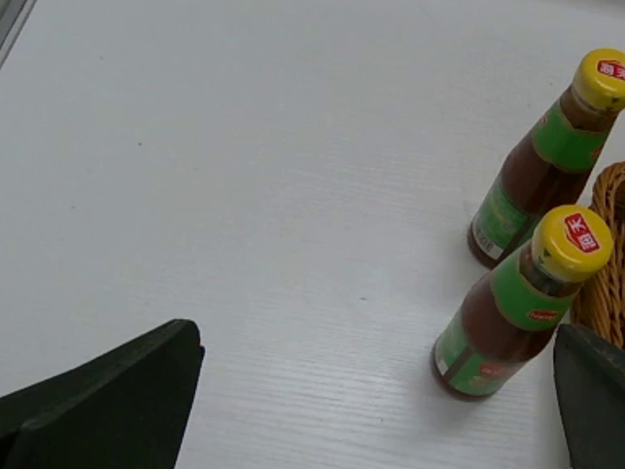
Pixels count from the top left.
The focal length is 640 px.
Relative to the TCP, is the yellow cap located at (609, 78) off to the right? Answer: Yes.
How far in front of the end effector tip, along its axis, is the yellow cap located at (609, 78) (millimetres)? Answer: 193
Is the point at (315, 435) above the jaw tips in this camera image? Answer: No.
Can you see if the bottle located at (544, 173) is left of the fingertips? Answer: No.
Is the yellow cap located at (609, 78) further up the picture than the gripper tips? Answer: Yes.
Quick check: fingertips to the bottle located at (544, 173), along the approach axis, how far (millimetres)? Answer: 199
